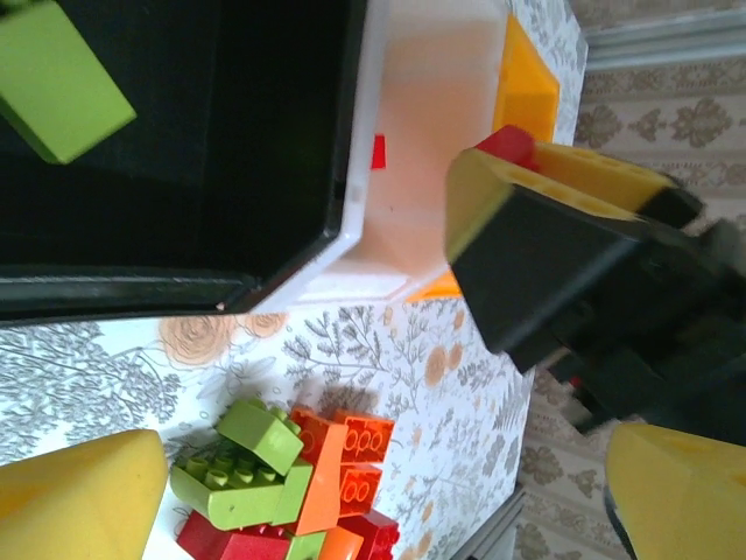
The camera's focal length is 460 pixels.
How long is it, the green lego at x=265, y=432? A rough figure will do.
44 millimetres
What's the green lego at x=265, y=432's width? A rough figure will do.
24 millimetres
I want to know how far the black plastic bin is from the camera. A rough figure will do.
199 millimetres
